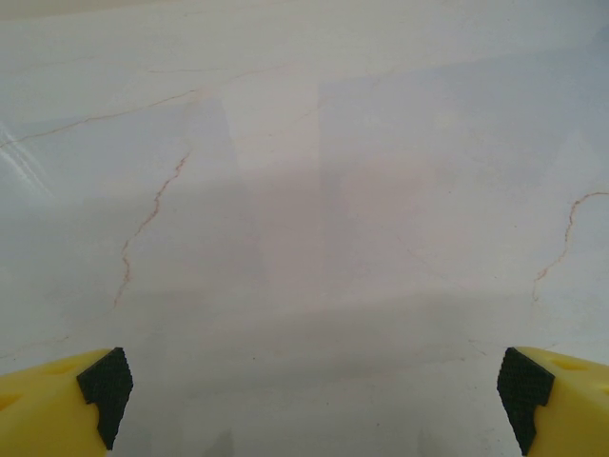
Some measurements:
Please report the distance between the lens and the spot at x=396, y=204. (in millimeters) around 189 mm
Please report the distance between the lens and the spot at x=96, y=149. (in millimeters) around 229 mm
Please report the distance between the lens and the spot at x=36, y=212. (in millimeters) around 201 mm
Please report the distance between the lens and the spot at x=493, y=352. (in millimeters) around 143 mm
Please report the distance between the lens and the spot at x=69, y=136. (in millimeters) around 238 mm
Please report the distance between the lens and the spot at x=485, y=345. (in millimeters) around 145 mm
